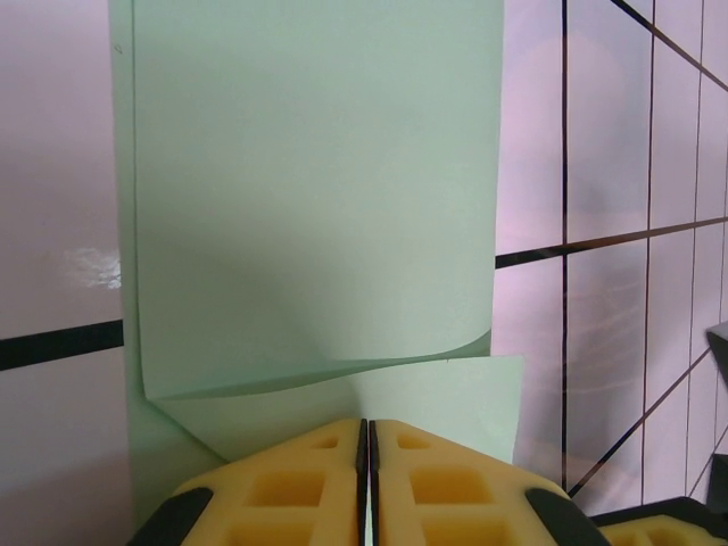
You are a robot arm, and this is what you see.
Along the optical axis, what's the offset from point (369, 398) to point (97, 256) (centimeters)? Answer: -3.8
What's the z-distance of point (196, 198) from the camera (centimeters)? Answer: 7.3
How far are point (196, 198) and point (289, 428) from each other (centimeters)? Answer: 4.7
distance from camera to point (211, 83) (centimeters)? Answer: 7.3
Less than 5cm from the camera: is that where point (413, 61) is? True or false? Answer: false
